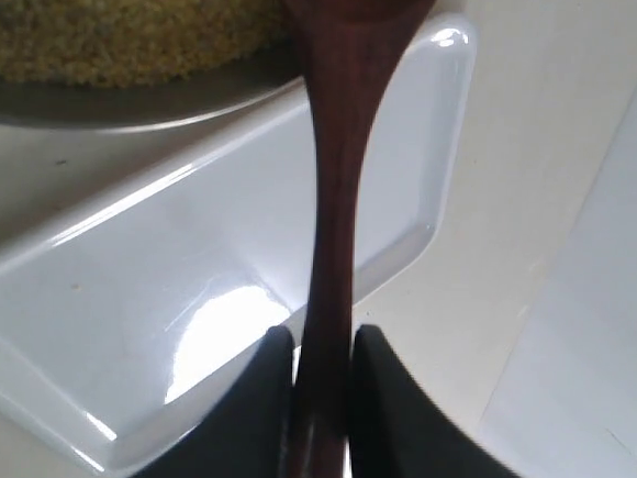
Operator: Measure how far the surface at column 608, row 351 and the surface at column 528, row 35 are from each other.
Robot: 597 mm
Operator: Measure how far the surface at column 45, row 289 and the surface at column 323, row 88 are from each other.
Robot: 147 mm
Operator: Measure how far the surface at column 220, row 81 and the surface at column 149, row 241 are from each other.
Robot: 119 mm
